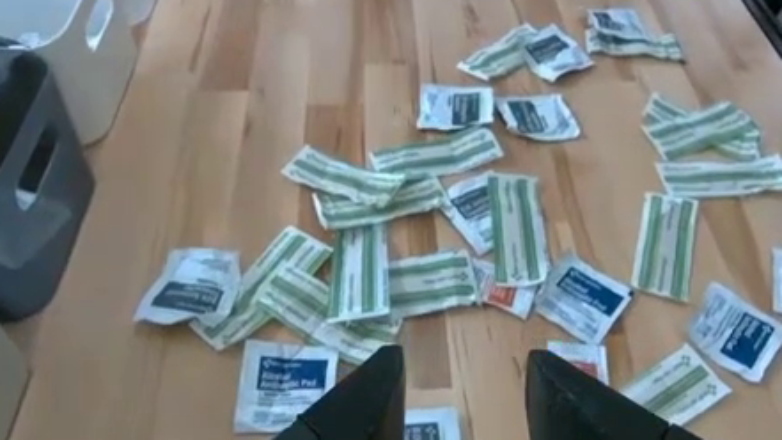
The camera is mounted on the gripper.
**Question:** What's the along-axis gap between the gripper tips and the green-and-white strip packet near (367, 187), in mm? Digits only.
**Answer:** 279

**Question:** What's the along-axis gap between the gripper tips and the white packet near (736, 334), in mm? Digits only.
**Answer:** 205

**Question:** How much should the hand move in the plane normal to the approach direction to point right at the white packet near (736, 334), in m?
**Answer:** 0.170 right, 0.085 down

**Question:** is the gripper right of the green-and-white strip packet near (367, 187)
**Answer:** yes

